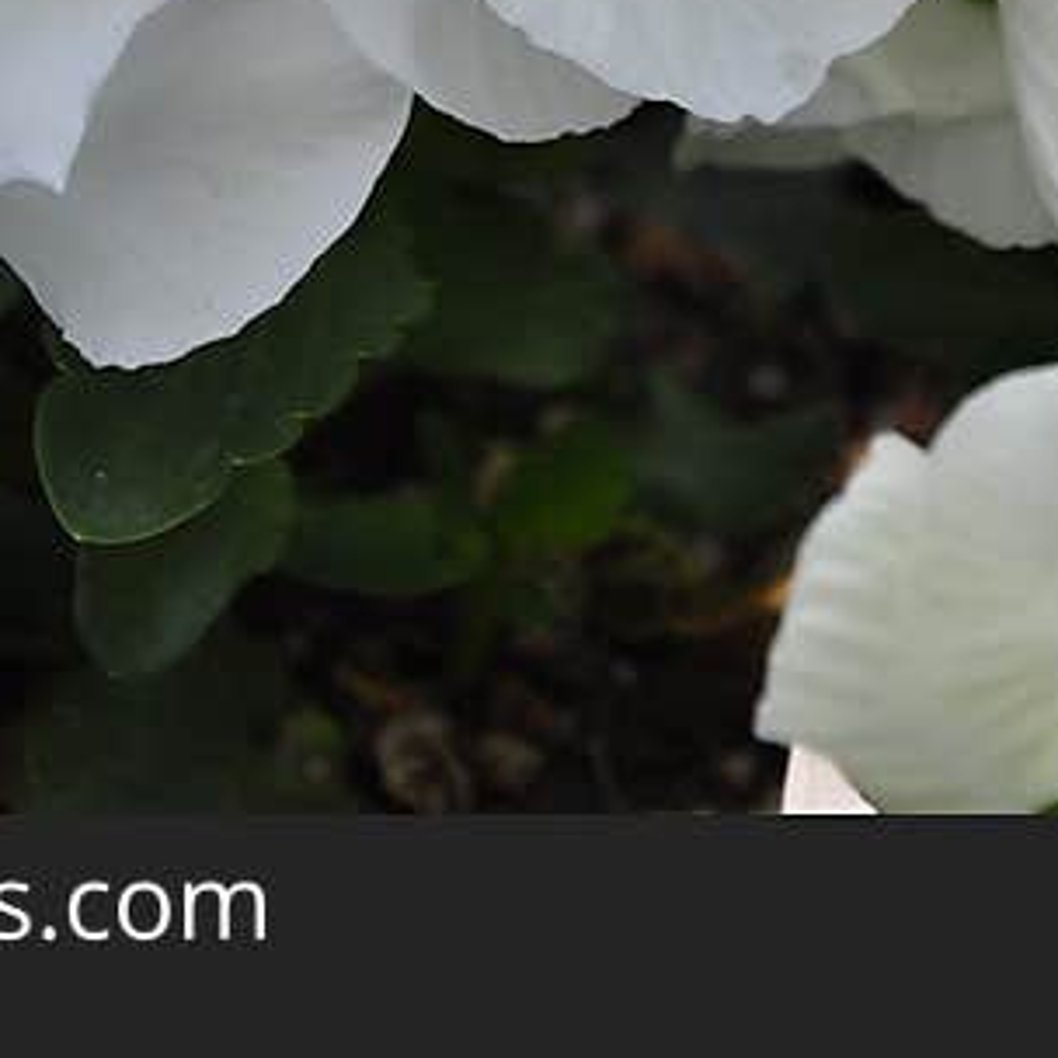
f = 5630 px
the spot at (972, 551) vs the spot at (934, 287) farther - the spot at (934, 287)
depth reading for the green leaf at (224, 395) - 33.0 cm
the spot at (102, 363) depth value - 32.1 cm
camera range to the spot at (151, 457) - 32.5 cm
